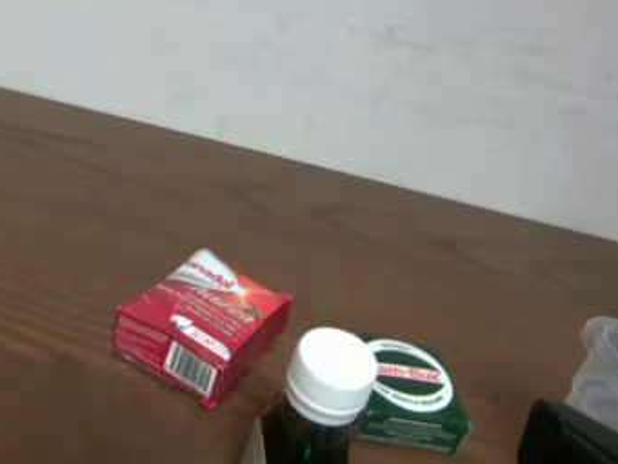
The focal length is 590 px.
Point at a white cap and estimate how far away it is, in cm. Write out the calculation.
Pixel: (335, 363)
Edge pixels: (309, 419), (351, 336)
Size in the image = sqrt((351 - 309)**2 + (419 - 336)**2) = 93 px
Real size ~ 3.3 cm
Depth = focal length * real size / size in the image = 590 * 3.3 / 93 = 20.9 cm
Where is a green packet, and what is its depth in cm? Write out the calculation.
Pixel: (415, 417)
Edge pixels: (412, 447), (418, 348)
Size in the image = sqrt((418 - 412)**2 + (447 - 348)**2) = 99 px
Real size ~ 5.7 cm
Depth = focal length * real size / size in the image = 590 * 5.7 / 99 = 34.0 cm
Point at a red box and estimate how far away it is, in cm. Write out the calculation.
Pixel: (197, 326)
Edge pixels: (149, 290), (257, 357)
Size in the image = sqrt((257 - 149)**2 + (357 - 290)**2) = 127 px
Real size ~ 7.3 cm
Depth = focal length * real size / size in the image = 590 * 7.3 / 127 = 33.9 cm
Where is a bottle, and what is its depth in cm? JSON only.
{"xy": [293, 463], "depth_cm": 21.4}
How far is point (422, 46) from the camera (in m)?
0.548
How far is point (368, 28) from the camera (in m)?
0.546
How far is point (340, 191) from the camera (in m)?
0.583
